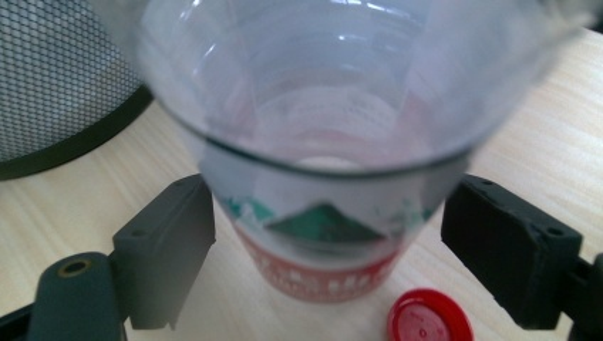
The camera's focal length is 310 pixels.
**Compute the depth of the red cap at (430, 316) in camera coordinates. Report lengths in cm.**
13.3 cm

**How far back from the lens is pixel (434, 293) in cm?**
13.1 cm

**Depth to pixel (595, 111), please. Report lengths in cm.**
20.1 cm

**distance from camera to pixel (516, 159) in cm?**
18.3 cm

**I want the one farther from the camera, pixel (73, 216) or pixel (467, 307).**
Pixel (73, 216)

